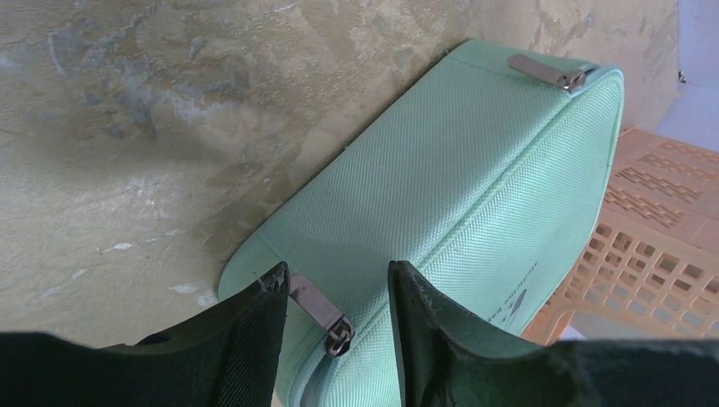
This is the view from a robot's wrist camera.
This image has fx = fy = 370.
Please report the left/right offset of the mint-green woven-fabric medicine kit at pixel column 460, row 191 from the gripper.
Answer: 5.2 cm to the right.
If we only count the gripper's forward direction, how far is the mint-green woven-fabric medicine kit at pixel column 460, row 191 from the fingertips?
Answer: Around 3.7 cm.
